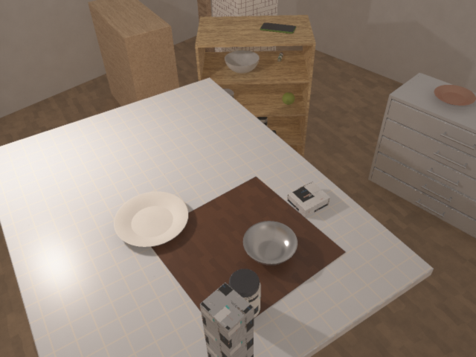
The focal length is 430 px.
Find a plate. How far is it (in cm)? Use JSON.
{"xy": [151, 219], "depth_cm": 112.9}
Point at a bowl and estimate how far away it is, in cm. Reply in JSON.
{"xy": [270, 242], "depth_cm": 106.1}
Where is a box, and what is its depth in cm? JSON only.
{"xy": [309, 198], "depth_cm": 113.9}
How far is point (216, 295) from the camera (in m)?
0.720
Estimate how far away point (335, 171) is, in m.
2.596
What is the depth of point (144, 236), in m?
1.086
